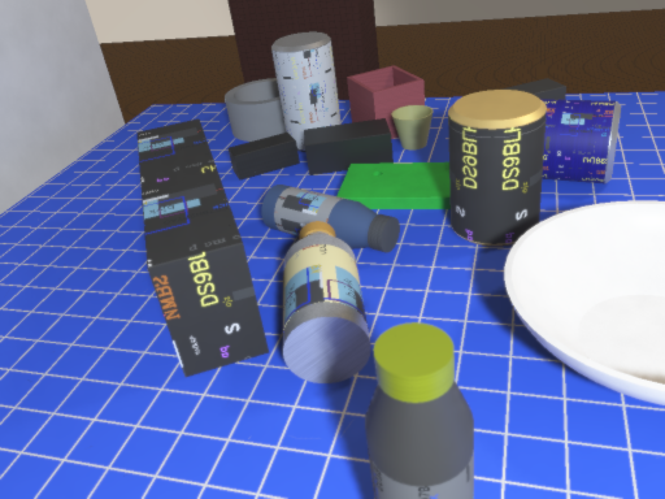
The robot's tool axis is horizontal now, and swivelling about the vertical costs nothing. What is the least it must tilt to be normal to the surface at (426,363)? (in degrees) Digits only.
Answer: 90
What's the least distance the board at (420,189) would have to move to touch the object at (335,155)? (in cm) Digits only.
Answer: 1.0
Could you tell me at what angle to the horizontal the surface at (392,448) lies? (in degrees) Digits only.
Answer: 70
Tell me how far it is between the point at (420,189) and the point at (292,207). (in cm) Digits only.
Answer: 12.9
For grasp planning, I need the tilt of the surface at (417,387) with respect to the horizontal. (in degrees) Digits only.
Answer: 90
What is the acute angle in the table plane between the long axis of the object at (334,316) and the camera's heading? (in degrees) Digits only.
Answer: 1
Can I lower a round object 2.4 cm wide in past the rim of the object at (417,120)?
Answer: yes
